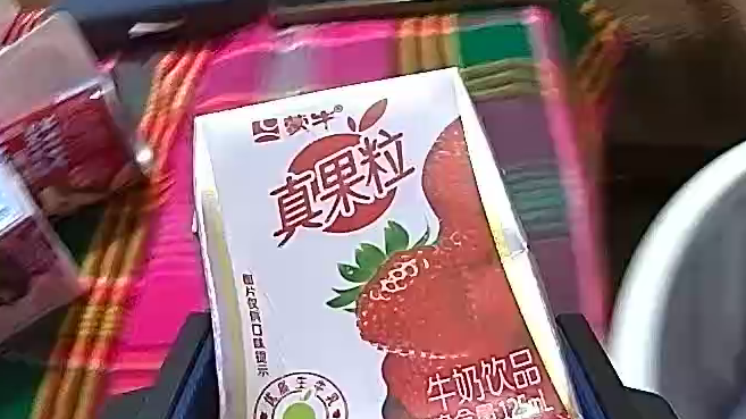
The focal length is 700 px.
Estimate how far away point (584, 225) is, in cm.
24.1
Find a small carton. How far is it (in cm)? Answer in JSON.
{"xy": [392, 366], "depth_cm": 9.5}
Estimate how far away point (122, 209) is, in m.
0.286
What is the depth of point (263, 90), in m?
0.328
